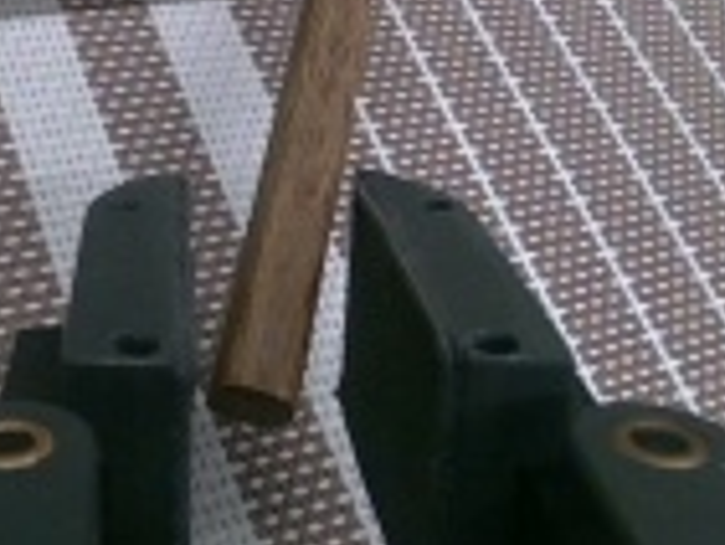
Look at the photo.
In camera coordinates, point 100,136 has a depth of 5.0 inches.
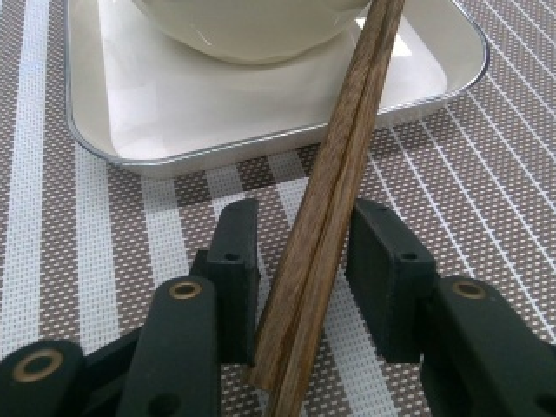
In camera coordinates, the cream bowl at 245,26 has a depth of 4.8 inches.
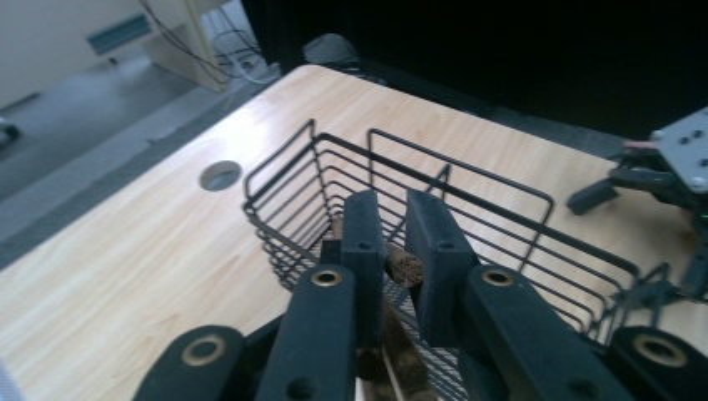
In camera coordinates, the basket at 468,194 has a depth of 8.2 inches.
